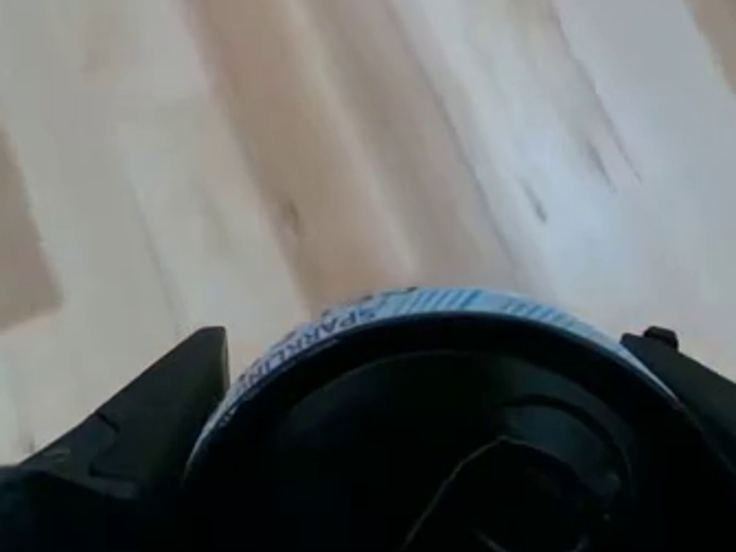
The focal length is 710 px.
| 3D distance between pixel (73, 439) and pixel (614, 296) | 21.7 centimeters |
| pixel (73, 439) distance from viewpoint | 6.9 centimeters |
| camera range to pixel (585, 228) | 25.5 centimeters |
